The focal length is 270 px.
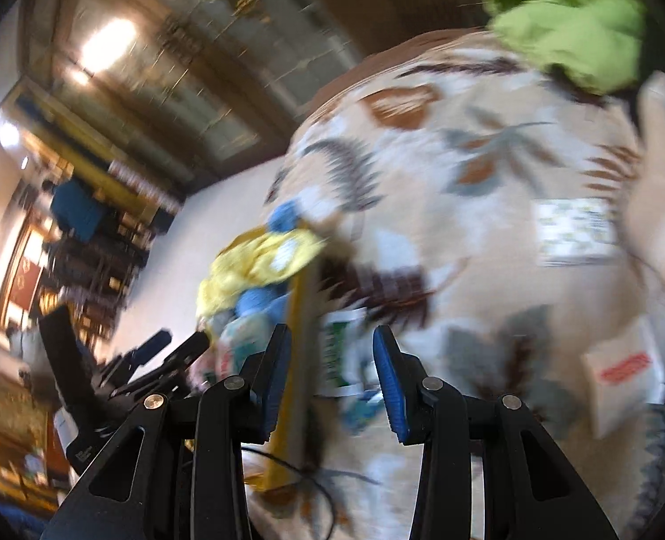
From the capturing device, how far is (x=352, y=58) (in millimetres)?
820

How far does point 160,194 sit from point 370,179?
8.438 feet

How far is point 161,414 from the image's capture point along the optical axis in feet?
0.195

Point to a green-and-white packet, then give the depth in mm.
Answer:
(339, 355), 236 mm

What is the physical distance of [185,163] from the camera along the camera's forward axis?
186.7 centimetres

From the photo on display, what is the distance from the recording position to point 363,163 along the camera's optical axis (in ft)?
1.121

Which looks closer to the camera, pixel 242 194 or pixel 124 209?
pixel 242 194

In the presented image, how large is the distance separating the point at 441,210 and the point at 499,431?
22.5 centimetres

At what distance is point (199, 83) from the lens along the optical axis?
105.4cm

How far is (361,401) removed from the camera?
0.214 meters

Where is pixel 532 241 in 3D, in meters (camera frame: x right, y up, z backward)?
(0.174, 0.024, -0.189)

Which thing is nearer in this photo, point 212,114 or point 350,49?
point 350,49

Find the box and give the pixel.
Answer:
[297,328]

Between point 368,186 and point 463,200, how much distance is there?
122 mm

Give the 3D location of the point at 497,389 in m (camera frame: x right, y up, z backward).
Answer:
(0.125, -0.091, -0.165)

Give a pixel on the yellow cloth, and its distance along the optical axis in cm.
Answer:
(259, 262), 28.1 cm

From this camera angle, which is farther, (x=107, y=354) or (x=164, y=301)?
(x=107, y=354)

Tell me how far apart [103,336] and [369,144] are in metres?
3.665

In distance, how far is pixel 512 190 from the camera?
21.5 cm

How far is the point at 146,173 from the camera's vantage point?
202.6cm
